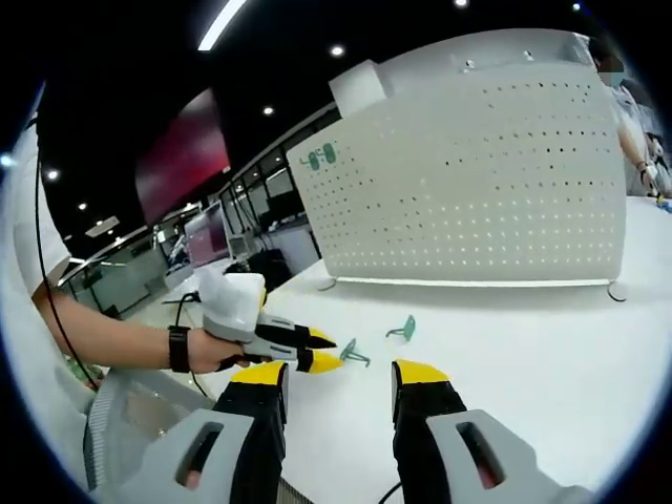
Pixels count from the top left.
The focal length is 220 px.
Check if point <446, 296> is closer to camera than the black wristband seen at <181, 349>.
no
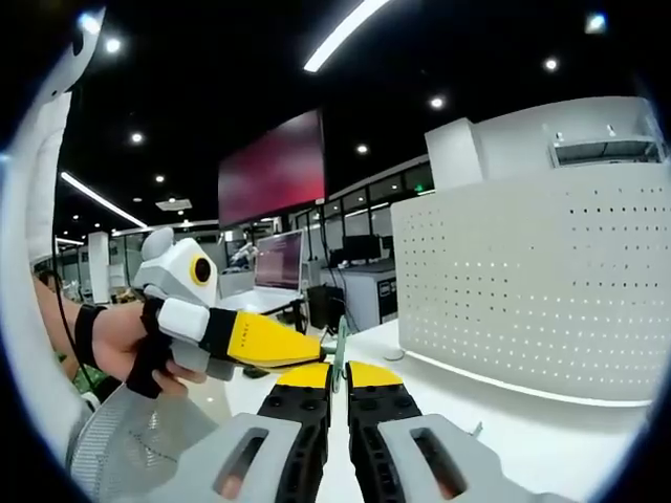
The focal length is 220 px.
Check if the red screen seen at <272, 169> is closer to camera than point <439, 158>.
yes
